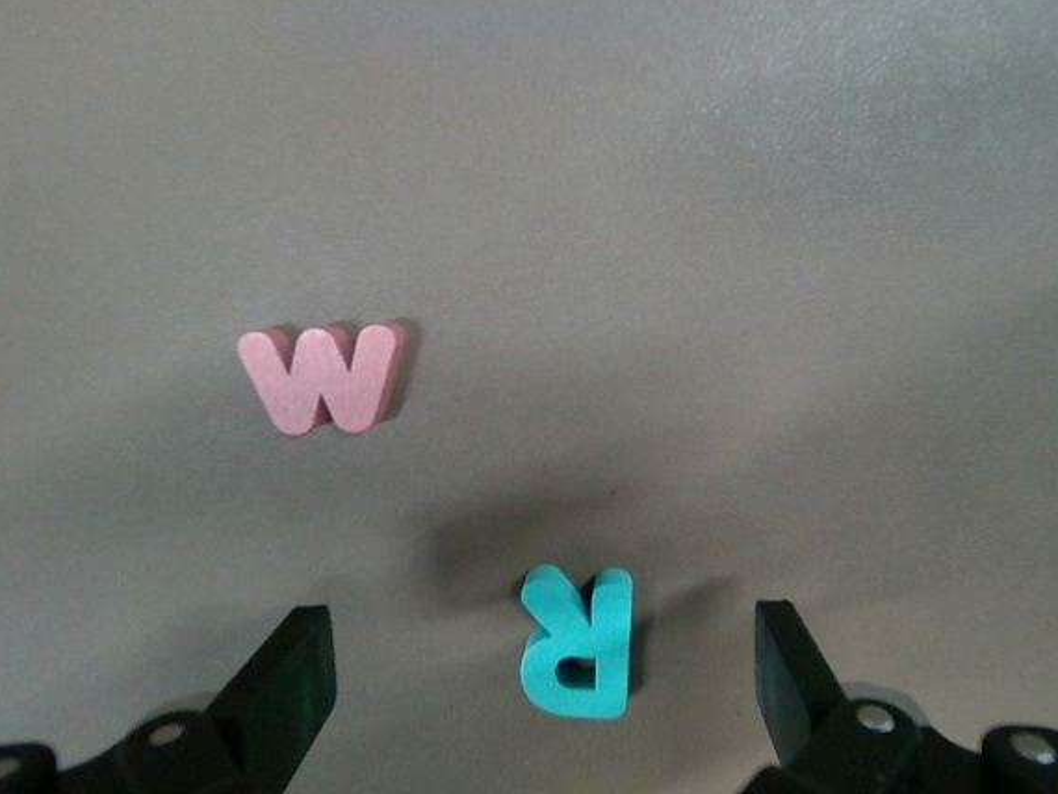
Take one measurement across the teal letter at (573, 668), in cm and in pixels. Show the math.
Physical size: about 2.9 cm
Endpoints: (571, 715), (577, 593)
Size in pixels = sqrt((577 - 571)^2 + (715 - 593)^2) = 122 px
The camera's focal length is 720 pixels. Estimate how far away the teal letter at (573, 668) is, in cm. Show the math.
Distance = focal length * physical size / size in pixels = 720 * 2.9 / 122 = 17.1 cm
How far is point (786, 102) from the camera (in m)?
0.153
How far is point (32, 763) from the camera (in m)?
0.096
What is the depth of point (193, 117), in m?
0.160
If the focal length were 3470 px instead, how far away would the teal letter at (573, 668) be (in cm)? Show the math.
Distance = focal length * physical size / size in pixels = 3470 * 2.9 / 122 = 82.5 cm
